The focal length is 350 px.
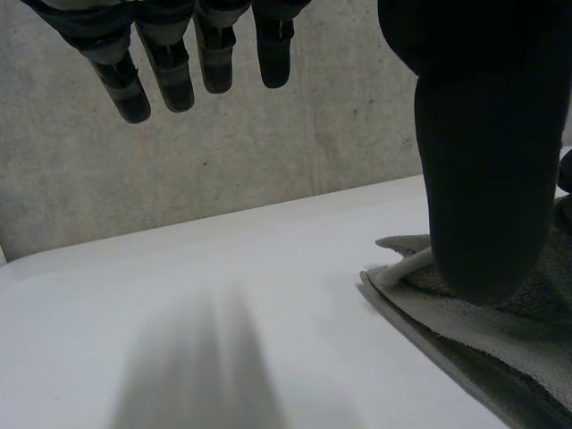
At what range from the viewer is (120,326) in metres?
0.32

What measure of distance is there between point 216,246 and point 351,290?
0.24 meters

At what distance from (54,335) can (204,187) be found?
0.38 metres

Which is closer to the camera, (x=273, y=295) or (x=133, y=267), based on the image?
(x=273, y=295)

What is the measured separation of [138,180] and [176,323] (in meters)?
0.39

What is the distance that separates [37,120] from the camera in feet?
1.84

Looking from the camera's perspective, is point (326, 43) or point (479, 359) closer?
point (479, 359)

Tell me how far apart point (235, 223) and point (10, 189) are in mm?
374

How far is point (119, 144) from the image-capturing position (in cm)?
59.9

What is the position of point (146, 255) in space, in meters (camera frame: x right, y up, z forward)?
(-0.203, -0.054, 0.504)

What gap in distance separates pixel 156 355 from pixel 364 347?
15.8 centimetres

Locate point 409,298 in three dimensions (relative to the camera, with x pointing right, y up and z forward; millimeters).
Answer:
(100, -66, 285)

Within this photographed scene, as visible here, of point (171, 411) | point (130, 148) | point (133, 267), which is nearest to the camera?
point (171, 411)

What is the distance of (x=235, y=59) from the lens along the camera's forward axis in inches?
24.28

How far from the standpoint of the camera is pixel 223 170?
2.148 feet

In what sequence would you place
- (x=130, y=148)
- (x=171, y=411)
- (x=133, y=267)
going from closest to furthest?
(x=171, y=411), (x=133, y=267), (x=130, y=148)

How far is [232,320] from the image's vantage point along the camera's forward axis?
0.30m

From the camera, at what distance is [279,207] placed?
657mm

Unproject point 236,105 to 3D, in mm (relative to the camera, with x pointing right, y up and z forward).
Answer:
(-91, 204, 635)

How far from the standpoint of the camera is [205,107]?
622 millimetres

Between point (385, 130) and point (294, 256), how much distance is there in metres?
0.42

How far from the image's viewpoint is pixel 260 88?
0.64 meters

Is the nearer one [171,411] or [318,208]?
[171,411]
